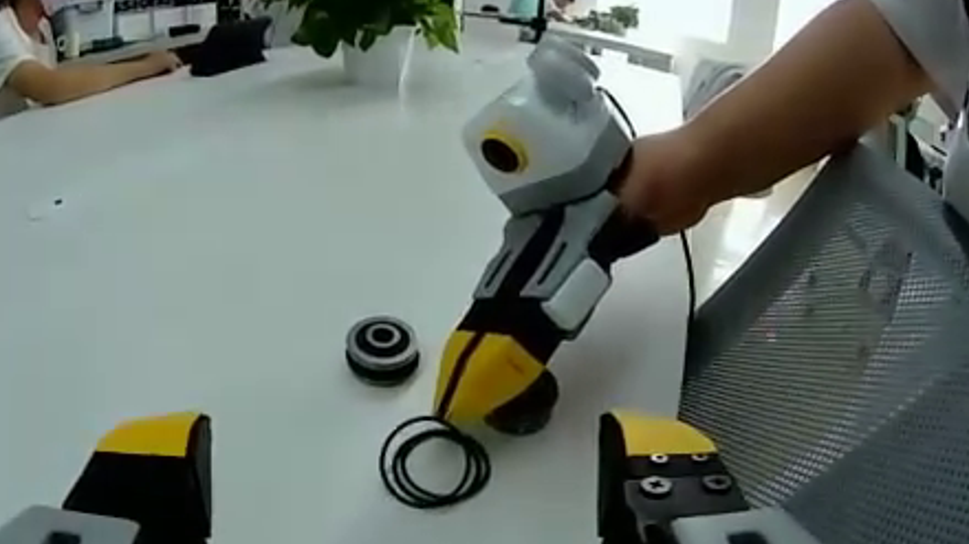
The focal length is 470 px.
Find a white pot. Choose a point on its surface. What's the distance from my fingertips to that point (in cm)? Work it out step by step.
Where the fingertips would meet: at (439, 428), depth ≈ 11.6 cm
White pot: at (379, 67), depth ≈ 88.4 cm
Ahead = object depth − fingertip depth = 88.4 − 11.6 = 76.8 cm
Right of the fingertips ≈ -9.4 cm
Down from the fingertips ≈ -33.7 cm
Straight-line distance = √(ahead² + right² + down²) = √(76.8² + (-9.4)² + (-33.7)²) = 84.4 cm
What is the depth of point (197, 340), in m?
0.27
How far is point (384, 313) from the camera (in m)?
0.31
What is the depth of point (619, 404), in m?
0.25
